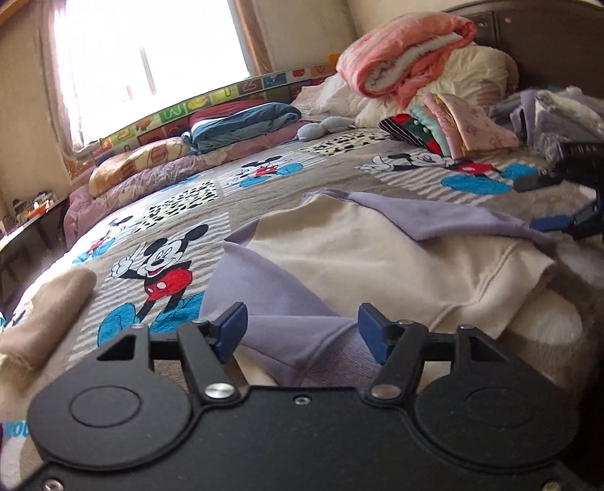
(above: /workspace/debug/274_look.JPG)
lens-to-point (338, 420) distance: 0.051 m
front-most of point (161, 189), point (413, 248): point (413, 248)
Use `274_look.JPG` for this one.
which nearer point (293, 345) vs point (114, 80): point (293, 345)
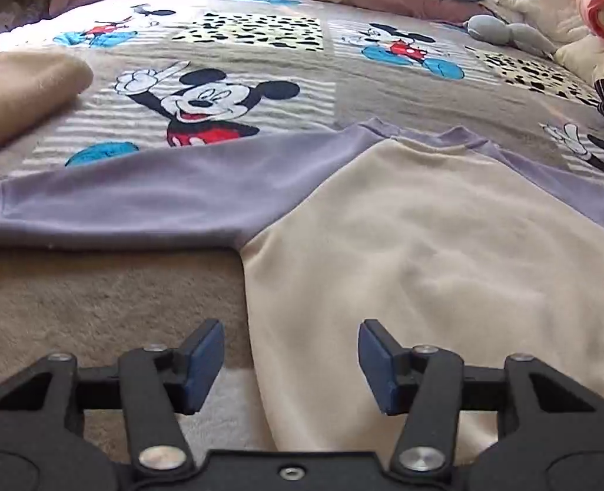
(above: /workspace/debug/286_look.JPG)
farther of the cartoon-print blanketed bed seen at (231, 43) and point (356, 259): the cartoon-print blanketed bed seen at (231, 43)
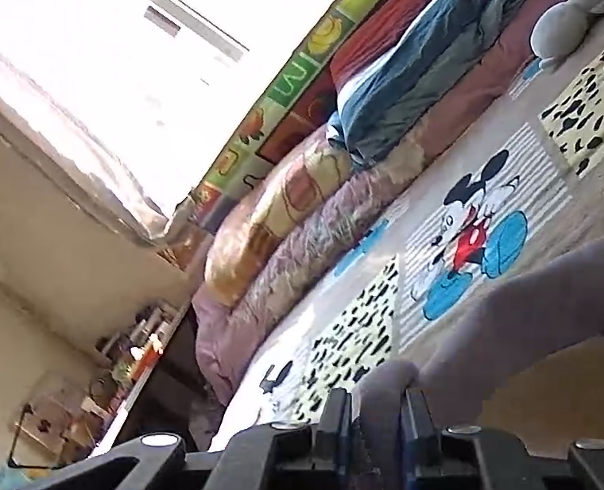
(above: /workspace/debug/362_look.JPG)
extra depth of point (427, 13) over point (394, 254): 0.203 m
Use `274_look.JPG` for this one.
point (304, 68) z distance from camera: 1.619 m
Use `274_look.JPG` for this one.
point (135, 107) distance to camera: 1.438 m
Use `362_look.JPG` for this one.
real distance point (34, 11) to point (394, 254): 1.680 m
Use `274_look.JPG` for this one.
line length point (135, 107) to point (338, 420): 2.000 m
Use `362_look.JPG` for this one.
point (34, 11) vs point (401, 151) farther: point (34, 11)
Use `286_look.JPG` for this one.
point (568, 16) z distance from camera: 1.017 m
